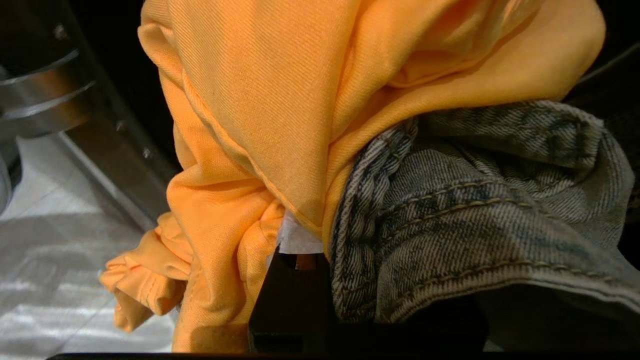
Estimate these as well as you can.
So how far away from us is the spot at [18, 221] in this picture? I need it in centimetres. 71.8
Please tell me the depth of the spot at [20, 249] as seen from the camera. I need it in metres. 0.680
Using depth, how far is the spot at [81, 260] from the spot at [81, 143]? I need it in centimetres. 49.9
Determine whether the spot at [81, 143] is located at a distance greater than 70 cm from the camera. no
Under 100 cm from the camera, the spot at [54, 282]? yes
